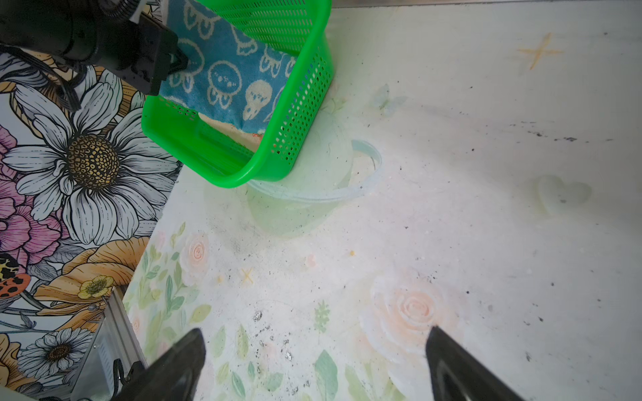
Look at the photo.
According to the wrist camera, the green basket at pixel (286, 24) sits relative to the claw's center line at 0.172 meters up.
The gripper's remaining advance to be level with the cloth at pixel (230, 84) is 0.313 meters.
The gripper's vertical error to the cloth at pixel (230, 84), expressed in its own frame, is 0.096 meters up.
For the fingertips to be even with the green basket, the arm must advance 0.362 meters.
